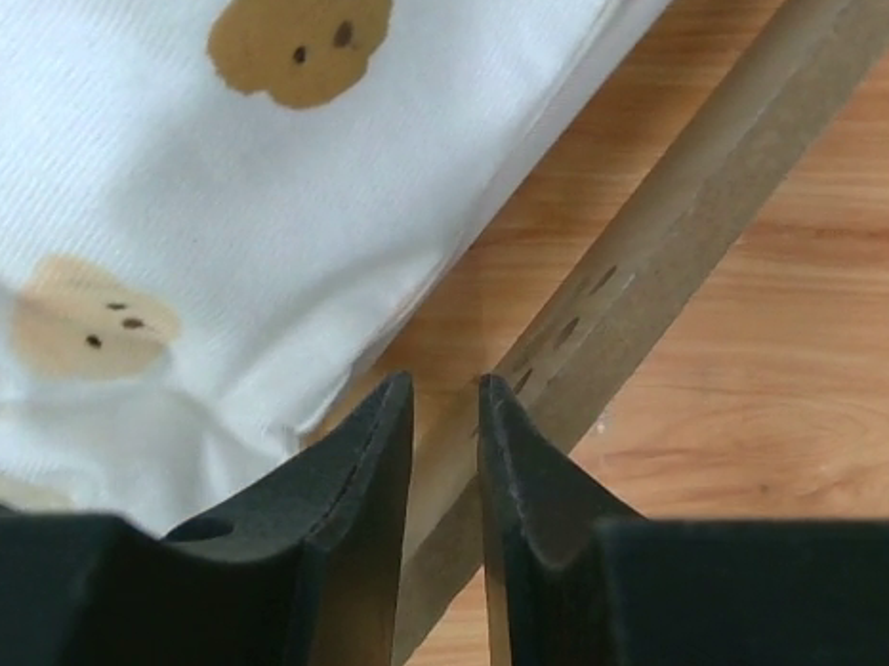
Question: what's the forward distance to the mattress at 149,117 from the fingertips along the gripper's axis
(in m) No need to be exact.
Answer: 0.03 m ahead.

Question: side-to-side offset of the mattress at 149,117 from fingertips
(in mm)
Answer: Close to 53 mm left.

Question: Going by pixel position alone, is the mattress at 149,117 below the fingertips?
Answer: No.

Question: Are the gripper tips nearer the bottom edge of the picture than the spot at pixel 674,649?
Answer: No.

